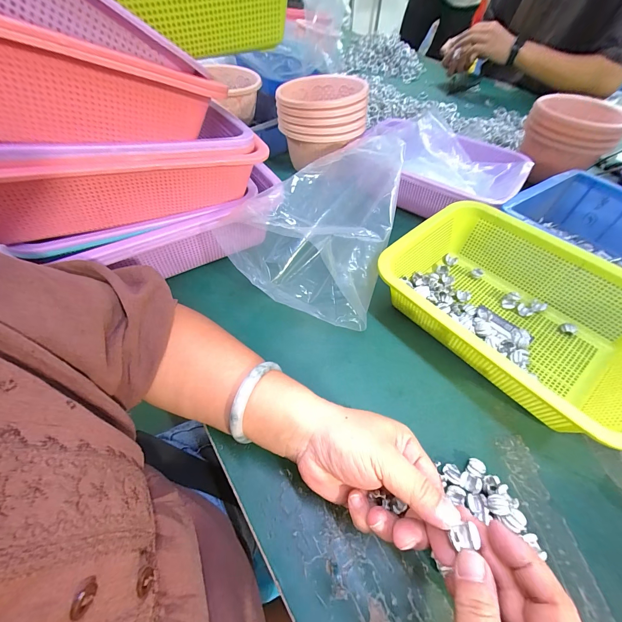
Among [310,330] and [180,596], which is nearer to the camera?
[180,596]

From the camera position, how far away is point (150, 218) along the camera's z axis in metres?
0.33

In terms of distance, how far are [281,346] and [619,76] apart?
1.11 m

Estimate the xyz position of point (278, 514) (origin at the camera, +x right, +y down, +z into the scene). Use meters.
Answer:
(-0.026, 0.166, 0.245)

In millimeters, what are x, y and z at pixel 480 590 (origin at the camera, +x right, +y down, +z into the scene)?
(90, 149, 159)

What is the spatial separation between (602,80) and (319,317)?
3.385 feet

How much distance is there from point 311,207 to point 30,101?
23.8cm

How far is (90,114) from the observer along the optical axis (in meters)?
0.23

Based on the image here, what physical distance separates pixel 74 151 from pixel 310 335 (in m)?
0.27

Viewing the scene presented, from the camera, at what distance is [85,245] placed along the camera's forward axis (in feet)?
0.97

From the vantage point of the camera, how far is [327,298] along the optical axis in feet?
1.25

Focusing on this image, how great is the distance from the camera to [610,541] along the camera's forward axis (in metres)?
0.24

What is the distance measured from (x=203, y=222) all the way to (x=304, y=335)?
173 millimetres

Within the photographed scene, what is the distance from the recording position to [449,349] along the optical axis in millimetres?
342

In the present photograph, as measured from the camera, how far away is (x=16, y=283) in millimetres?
177

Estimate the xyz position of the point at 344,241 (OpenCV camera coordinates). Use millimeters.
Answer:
(36, -73, 316)

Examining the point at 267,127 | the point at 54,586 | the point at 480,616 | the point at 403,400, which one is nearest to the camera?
the point at 54,586

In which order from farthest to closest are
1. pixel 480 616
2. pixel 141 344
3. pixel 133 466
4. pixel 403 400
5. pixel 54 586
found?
1. pixel 403 400
2. pixel 141 344
3. pixel 133 466
4. pixel 480 616
5. pixel 54 586

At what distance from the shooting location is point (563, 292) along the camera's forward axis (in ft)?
1.19

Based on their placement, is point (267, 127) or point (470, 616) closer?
point (470, 616)

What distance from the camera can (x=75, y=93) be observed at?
0.22 metres

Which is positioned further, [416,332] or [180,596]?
[416,332]

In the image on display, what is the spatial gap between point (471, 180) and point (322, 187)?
30.9 centimetres
